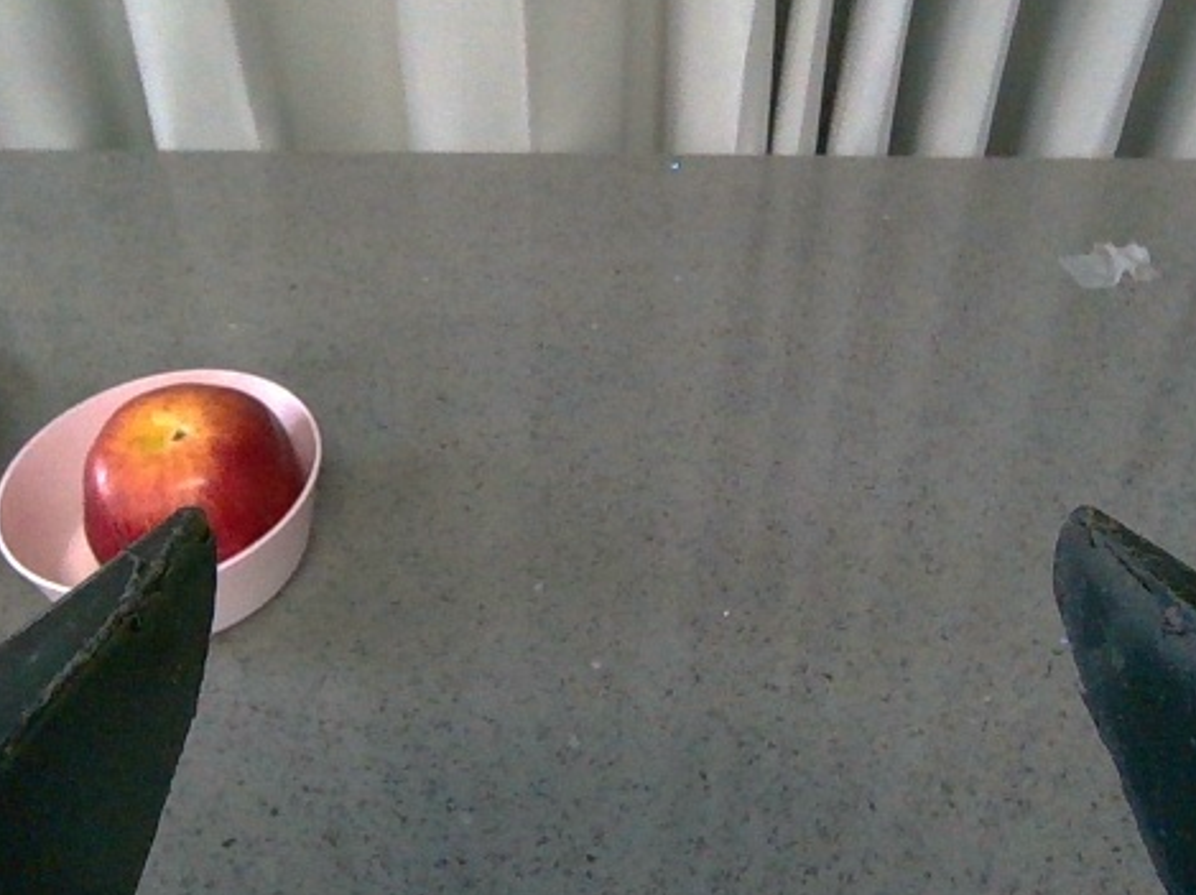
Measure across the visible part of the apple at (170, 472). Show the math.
Real span ≈ 7.6 cm
Edges: (85, 474), (301, 469)
Span in pixels = √((301 − 85)² + (474 − 469)²) = 216 px
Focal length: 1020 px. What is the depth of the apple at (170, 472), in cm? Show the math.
Depth = focal length × real span ÷ span in pixels = 1020 × 7.6 ÷ 216 = 35.9 cm
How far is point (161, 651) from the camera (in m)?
0.09
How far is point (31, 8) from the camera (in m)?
0.70
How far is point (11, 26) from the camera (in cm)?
70.2
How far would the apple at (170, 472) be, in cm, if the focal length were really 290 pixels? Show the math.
Depth = focal length × real span ÷ span in pixels = 290 × 7.6 ÷ 216 = 10.2 cm
